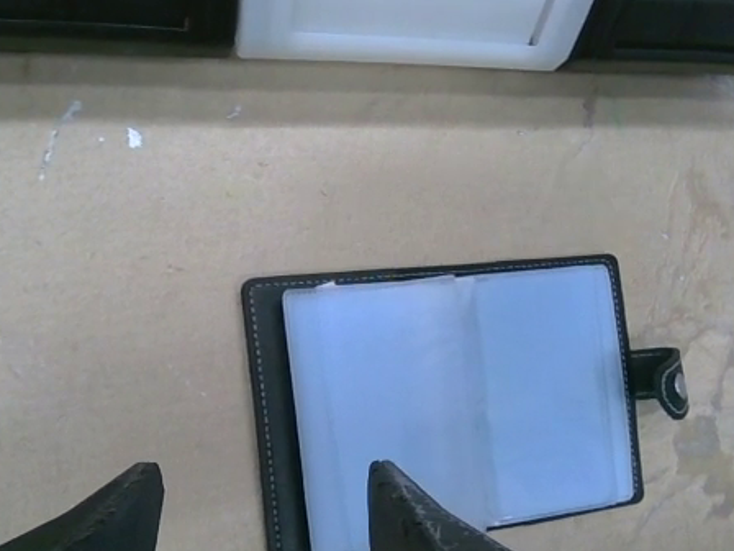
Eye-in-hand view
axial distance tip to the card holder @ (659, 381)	7.0cm
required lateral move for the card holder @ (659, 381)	right
